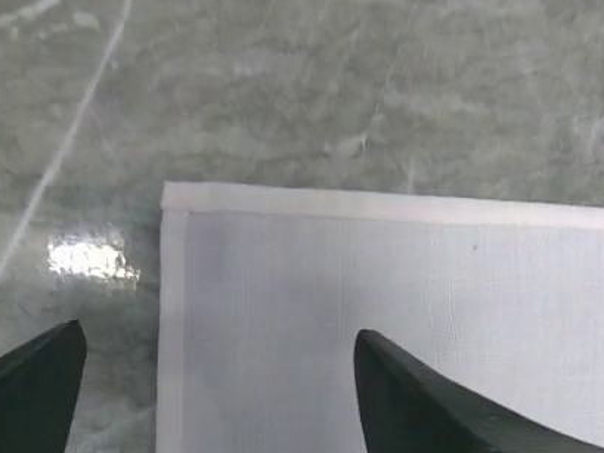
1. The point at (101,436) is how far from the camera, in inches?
7.8 inches
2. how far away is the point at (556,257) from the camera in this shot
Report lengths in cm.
24.3 centimetres
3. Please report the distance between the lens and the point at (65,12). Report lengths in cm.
20.3 centimetres
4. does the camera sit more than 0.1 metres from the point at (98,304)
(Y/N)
Y
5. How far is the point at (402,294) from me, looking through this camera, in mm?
227 millimetres
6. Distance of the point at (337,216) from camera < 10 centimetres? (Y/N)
N
